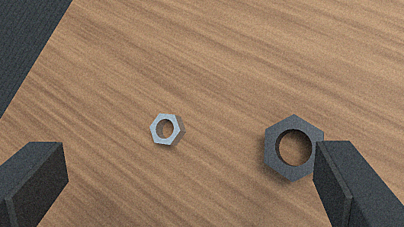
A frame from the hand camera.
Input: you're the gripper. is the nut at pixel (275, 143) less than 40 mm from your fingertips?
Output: Nope.
